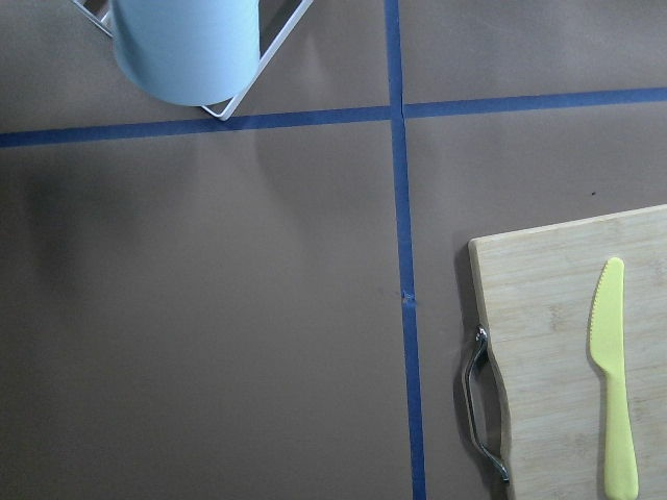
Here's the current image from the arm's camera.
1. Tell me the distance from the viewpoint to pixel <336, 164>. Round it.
Looks like 35 cm.
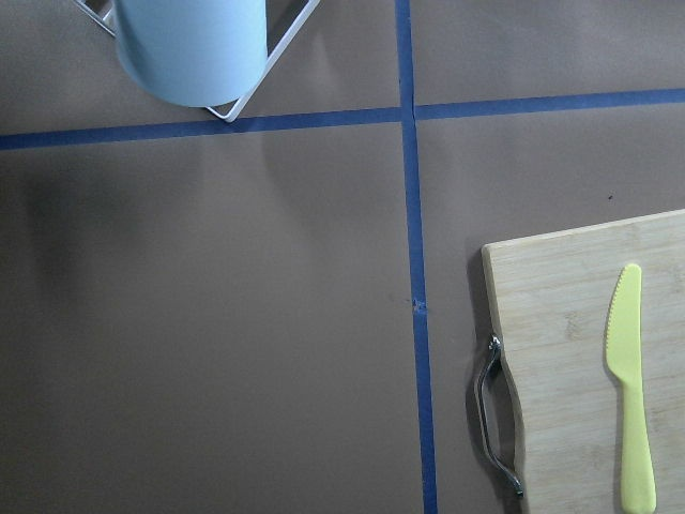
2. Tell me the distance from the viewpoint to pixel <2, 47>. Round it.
Looks like 34 cm.
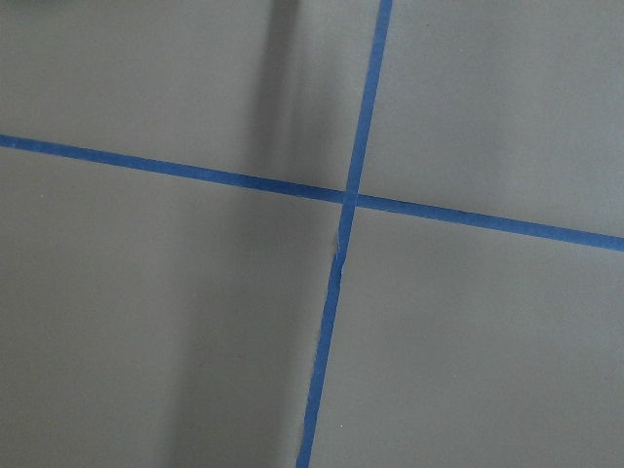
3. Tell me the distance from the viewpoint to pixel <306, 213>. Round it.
Looks like 36 cm.
